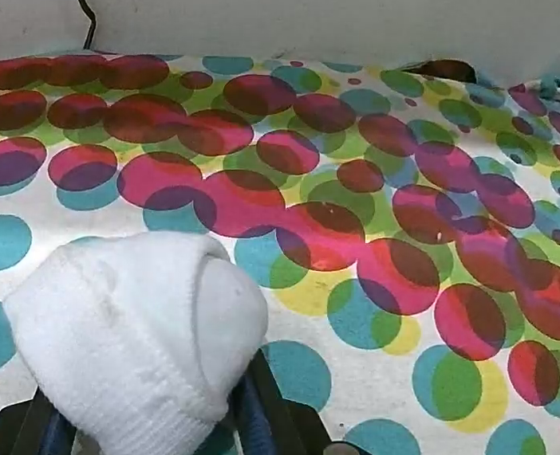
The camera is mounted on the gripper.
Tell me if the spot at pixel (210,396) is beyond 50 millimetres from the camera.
Yes
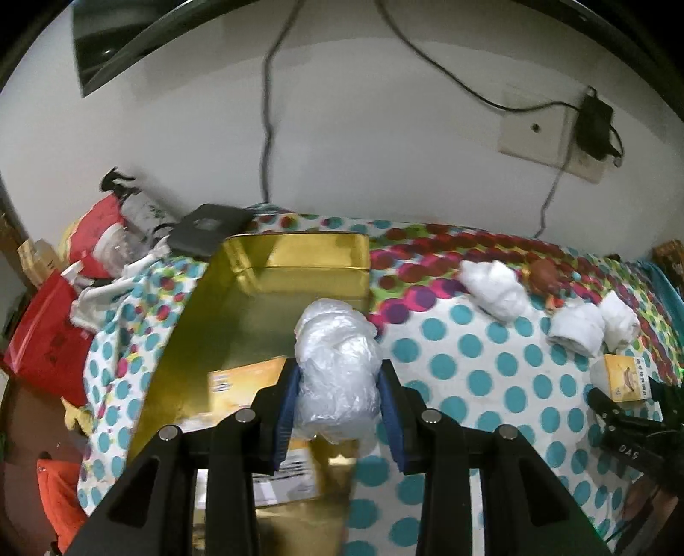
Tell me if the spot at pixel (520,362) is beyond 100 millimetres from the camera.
Yes
